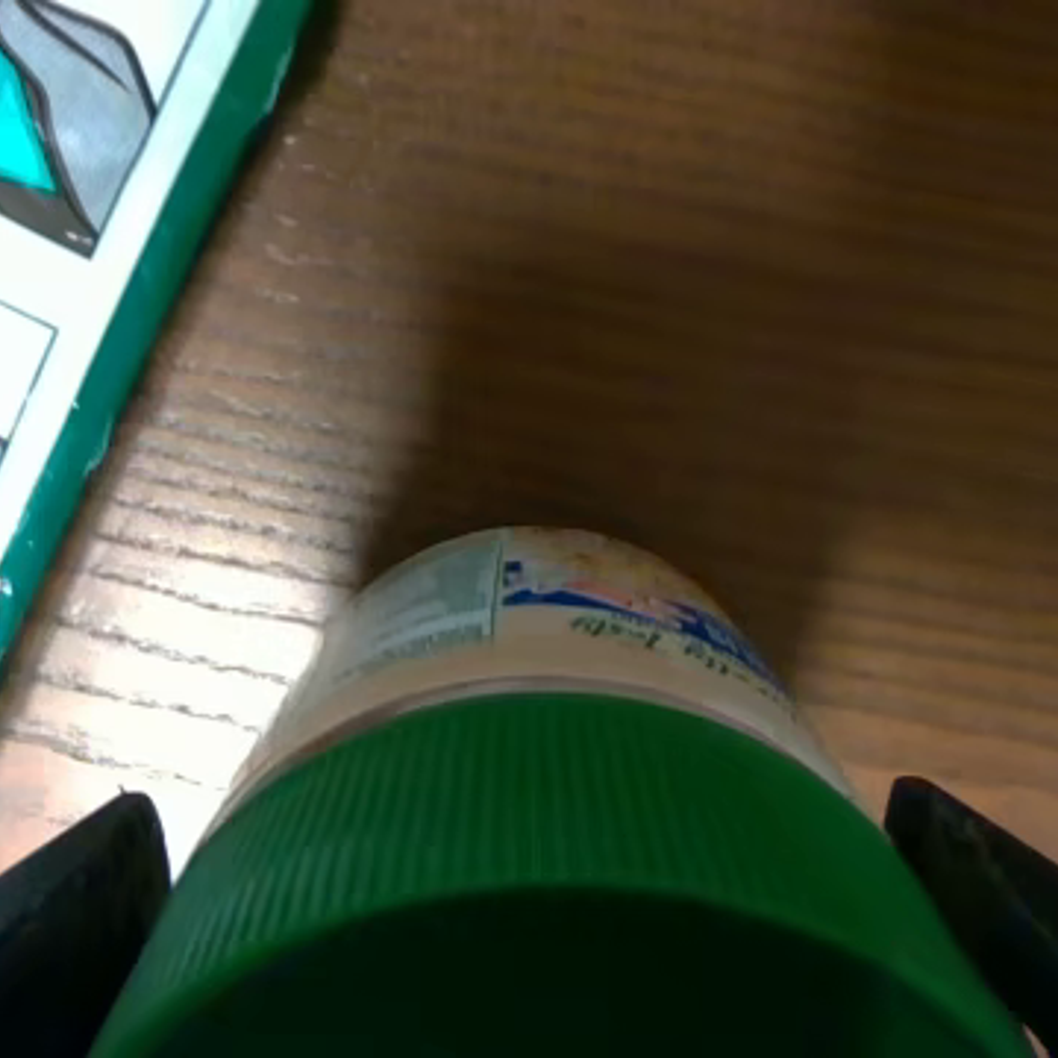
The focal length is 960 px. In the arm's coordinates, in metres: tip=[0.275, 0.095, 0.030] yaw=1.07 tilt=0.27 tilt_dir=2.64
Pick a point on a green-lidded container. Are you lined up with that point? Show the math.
Green-lidded container: at (545, 856)
Where the gripper would land: (506, 720)
Gap right in the picture ≈ 0.002 m
Gap up in the picture ≈ 0.021 m (measured in the arm's xy plane; from this camera angle, the point appears below the landing spot)
Picture right, in the arm's axes = (cos(yaw), sin(yaw)) = (cos(1.07), sin(1.07)) = (0.480, 0.877)
Picture up, in the arm's axes = (-sin(yaw), cos(yaw)) = (-0.877, 0.480)
Move = gap right × picture right + gap up × picture up = 0.002 × (0.480, 0.877) + 0.021 × (-0.877, 0.480) = (-0.017, 0.012) m
Target = tip + move = (0.275, 0.095) + (-0.017, 0.012) = (0.258, 0.107) m
Length of the move = √((-0.017)² + 0.012²) = 0.021 m
Lined up (within 0.02 m)? 0.021 ≥ 0.02, so no
